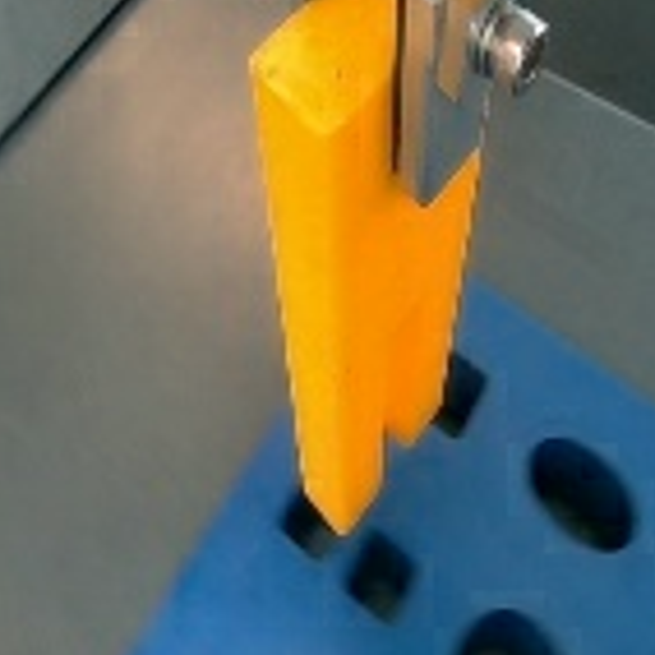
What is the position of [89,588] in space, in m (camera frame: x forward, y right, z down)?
(0.345, -0.111, 0.091)

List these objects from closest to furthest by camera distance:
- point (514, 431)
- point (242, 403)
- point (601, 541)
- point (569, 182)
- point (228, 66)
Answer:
point (514, 431) → point (601, 541) → point (242, 403) → point (569, 182) → point (228, 66)

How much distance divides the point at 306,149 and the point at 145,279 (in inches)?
11.49

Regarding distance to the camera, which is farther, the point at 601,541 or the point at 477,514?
the point at 601,541

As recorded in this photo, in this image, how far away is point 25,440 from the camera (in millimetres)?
376

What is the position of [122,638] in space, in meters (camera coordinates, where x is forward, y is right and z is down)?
(0.335, -0.093, 0.105)

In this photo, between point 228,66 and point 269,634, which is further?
point 228,66

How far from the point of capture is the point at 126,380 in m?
0.39

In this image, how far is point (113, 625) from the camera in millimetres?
338

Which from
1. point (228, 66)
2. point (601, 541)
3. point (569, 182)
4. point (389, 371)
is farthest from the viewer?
point (228, 66)

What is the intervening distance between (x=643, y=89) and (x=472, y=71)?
0.36 meters

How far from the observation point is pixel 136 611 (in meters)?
0.34

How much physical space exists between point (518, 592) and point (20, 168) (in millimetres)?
348

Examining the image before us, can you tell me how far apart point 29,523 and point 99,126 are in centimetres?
19.4

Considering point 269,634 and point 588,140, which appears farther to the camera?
point 588,140

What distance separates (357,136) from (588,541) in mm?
245

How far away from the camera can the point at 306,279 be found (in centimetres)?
16.6

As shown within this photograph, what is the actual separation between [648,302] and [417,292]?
238 millimetres

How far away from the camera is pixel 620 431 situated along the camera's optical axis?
304 millimetres

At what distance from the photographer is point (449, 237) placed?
0.19 meters

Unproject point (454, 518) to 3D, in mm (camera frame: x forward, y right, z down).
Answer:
(295, 51, 58)

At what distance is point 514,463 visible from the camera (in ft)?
0.99

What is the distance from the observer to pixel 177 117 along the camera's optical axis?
45.6cm
